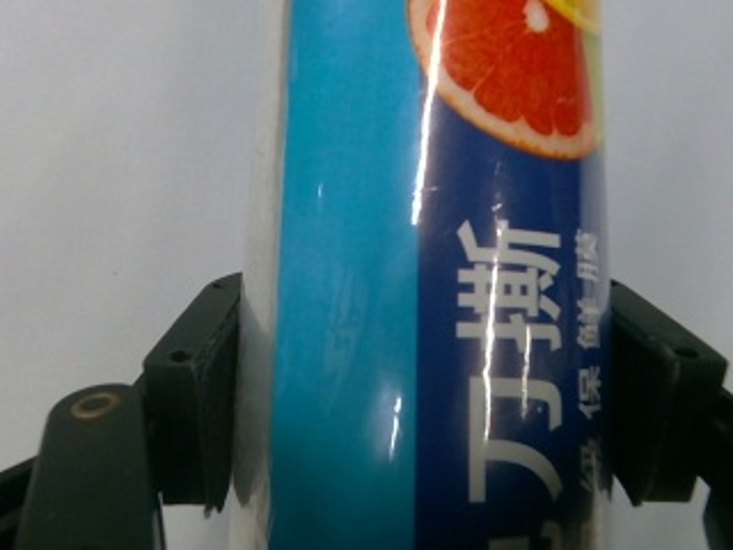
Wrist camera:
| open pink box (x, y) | Open pink box not visible |
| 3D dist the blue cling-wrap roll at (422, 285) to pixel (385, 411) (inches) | 0.6 |
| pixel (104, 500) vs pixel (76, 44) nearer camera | pixel (104, 500) |
